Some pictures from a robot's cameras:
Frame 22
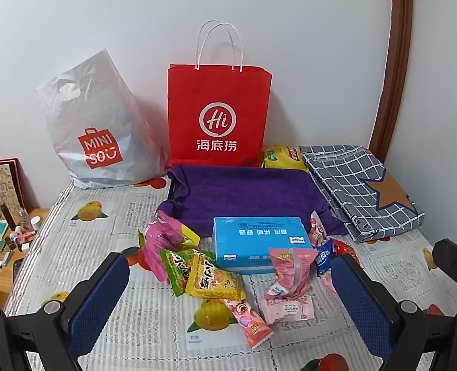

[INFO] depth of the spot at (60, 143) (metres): 0.469
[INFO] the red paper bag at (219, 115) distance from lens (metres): 0.543
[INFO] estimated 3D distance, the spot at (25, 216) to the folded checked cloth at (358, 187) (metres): 1.009
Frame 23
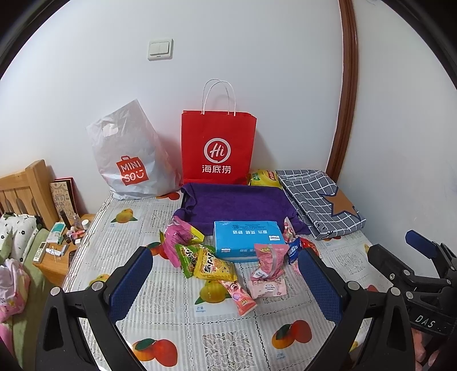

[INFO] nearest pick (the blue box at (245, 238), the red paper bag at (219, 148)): blue box
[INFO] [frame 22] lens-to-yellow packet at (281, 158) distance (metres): 0.654
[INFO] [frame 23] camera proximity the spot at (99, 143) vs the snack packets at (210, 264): snack packets at (210, 264)
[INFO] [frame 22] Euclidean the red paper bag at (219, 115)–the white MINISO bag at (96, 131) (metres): 0.279
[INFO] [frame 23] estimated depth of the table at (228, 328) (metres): 0.246
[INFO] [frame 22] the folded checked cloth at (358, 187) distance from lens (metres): 0.591
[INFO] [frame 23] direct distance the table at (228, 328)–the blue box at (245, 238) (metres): 0.189
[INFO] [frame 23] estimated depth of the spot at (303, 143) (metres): 0.700
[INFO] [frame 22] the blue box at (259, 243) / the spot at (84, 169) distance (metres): 0.433
